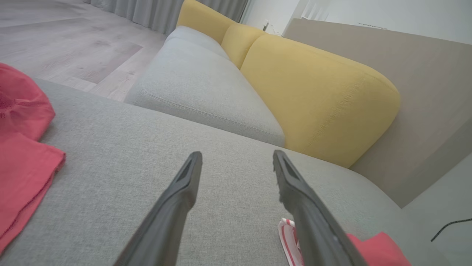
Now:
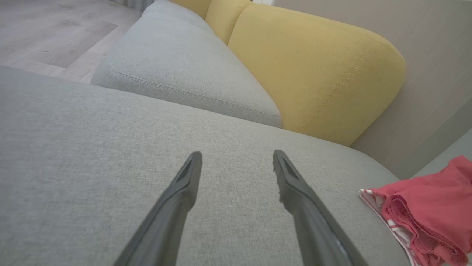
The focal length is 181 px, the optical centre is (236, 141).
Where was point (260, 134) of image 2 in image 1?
[262, 151]
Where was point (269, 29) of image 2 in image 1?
[278, 59]
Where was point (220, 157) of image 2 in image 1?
[228, 166]
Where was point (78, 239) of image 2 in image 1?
[137, 207]
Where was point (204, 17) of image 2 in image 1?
[220, 43]
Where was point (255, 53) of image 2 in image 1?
[265, 78]
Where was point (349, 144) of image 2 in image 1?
[348, 166]
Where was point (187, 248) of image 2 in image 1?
[203, 222]
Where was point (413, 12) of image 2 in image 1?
[408, 48]
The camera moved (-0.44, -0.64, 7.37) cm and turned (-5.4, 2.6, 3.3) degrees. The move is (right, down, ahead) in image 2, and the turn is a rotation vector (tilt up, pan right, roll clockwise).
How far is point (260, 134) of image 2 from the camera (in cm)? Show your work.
Same point in image 1: (262, 151)
Lens distortion: small
Without the rotation = (262, 151) rotated by (5.4, -2.6, -3.3) degrees = (254, 133)
Parallax in x = 254 - 260 = -6 px, too small to triangulate
Estimated depth ≈ 34.4 cm
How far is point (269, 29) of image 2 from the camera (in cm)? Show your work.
Same point in image 1: (278, 59)
Lens distortion: small
Without the rotation = (278, 59) rotated by (5.4, -2.6, -3.3) degrees = (266, 36)
Parallax in y = 36 - 29 = 7 px, too small to triangulate
Estimated depth ≈ 89.5 cm
